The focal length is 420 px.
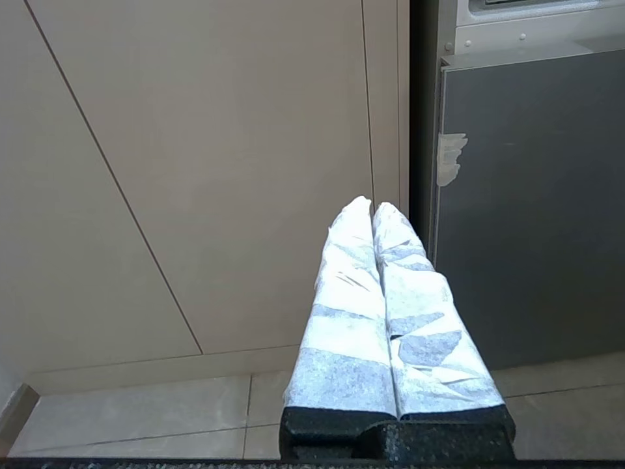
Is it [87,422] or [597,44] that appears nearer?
[597,44]

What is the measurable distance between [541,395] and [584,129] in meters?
0.681

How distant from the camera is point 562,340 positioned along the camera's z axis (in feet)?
3.251

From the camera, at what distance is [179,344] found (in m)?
1.072

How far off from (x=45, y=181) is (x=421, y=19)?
2.233 feet

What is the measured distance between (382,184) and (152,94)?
0.415 meters

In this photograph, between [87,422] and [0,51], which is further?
[87,422]

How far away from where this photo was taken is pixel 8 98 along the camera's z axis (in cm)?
66.8

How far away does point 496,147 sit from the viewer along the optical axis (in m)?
0.652

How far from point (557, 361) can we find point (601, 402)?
0.424 feet

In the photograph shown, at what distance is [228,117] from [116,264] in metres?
0.414

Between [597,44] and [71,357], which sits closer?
[597,44]

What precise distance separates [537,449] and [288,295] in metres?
0.651

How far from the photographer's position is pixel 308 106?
0.692 metres

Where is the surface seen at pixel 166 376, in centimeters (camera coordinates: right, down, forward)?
(-38.8, 38.0, 115.1)

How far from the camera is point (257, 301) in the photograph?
3.215 feet

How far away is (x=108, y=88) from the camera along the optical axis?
662 mm

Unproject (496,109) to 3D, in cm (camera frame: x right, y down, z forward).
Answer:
(27.0, -18.4, 61.1)

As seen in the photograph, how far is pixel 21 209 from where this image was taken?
797 millimetres

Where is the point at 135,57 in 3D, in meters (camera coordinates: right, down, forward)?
(-0.257, -0.257, 0.636)

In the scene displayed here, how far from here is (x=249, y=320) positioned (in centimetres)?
102.3
